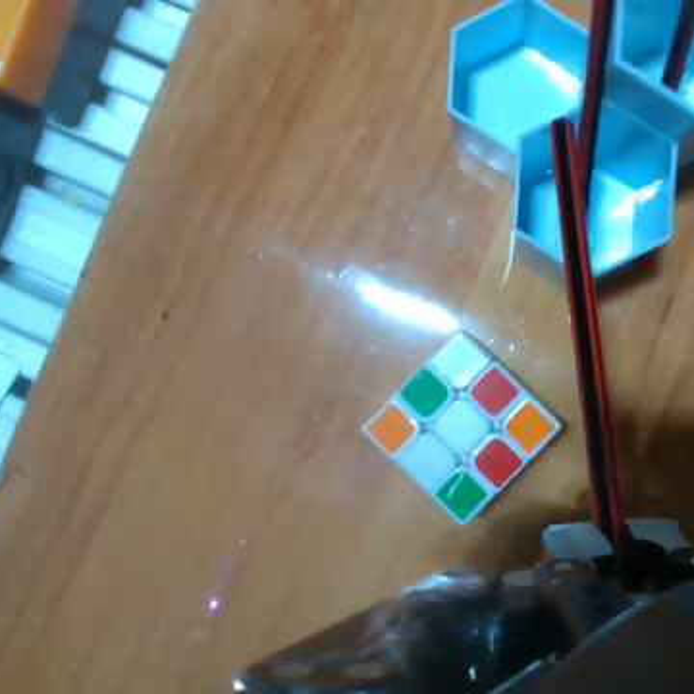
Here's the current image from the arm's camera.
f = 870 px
[INFO] true width of the colour cube at column 461, row 427: 5cm
